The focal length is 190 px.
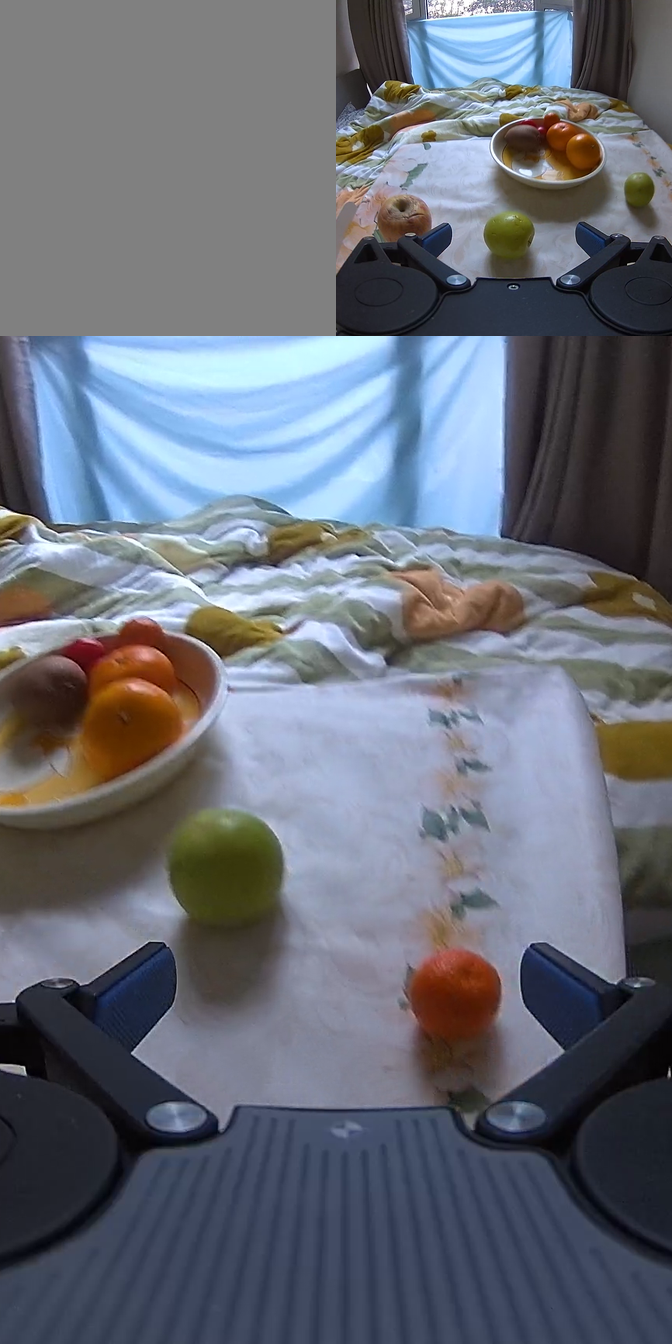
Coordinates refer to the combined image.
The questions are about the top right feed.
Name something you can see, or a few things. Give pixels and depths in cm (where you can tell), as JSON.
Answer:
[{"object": "green apple", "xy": [509, 234], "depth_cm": 18.1}, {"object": "bowl", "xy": [547, 178]}]

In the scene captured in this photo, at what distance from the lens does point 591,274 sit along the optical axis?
0.059m

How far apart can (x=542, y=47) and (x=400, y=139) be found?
1.222 metres

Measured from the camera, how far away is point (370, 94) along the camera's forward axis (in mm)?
1296

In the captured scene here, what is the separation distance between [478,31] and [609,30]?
3.175ft

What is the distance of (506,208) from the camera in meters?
0.260

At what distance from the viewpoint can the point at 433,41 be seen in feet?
4.047

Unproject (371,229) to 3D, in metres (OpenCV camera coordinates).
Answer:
(-0.208, 0.090, 0.237)

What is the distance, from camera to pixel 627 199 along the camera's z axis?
9.65 inches

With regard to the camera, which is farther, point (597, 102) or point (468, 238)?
point (597, 102)

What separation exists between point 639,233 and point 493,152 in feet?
0.820

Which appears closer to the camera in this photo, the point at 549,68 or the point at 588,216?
the point at 588,216

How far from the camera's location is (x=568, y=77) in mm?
1420

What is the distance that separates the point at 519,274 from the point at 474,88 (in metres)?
1.188

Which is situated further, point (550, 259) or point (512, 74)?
point (512, 74)

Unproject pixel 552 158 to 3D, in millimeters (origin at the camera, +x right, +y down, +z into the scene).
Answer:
(84, -17, 329)

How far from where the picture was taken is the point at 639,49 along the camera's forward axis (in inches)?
34.15

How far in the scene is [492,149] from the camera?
30.7 cm
